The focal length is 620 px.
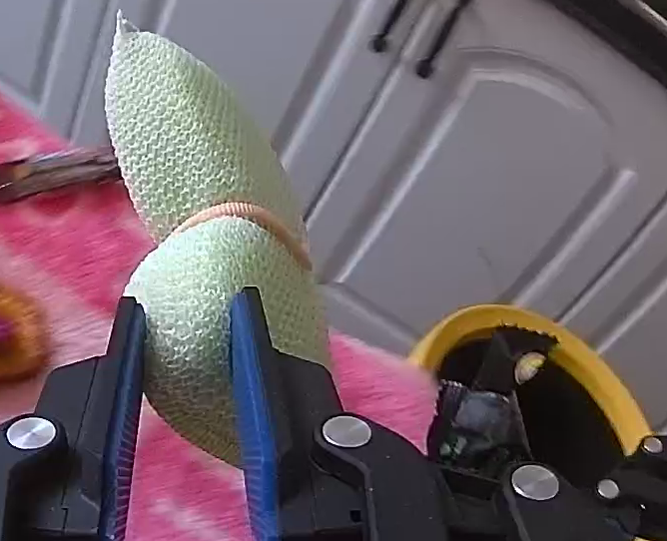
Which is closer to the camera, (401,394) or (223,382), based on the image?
(223,382)

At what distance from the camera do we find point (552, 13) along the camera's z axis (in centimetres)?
63.4

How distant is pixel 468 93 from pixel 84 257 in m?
0.568

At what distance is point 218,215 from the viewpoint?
0.147 m

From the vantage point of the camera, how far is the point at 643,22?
0.591m

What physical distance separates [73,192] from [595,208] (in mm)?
668

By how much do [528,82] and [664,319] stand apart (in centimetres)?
41.3

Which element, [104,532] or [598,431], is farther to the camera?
[598,431]

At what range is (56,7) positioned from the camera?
31.09 inches

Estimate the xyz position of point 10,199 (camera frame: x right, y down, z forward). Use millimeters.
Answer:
(-155, -32, 266)

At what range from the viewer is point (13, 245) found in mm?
254

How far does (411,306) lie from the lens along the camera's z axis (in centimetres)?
92.6

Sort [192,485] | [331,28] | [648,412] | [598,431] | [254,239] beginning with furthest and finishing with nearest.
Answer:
[648,412]
[331,28]
[598,431]
[192,485]
[254,239]

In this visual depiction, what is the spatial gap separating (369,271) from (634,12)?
1.682ft

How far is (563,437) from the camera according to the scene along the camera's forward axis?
537mm

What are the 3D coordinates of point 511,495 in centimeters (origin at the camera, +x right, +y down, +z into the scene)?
(2.5, 3.0, 7.6)

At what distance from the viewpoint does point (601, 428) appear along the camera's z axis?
0.510 meters

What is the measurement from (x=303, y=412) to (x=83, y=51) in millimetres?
888

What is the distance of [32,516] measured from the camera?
0.068 m

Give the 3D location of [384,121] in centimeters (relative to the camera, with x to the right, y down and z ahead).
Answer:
(6.9, -18.6, 76.8)

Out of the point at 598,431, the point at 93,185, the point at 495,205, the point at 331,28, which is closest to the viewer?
the point at 93,185

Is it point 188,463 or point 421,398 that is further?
point 421,398

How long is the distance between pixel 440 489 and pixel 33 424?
57 millimetres
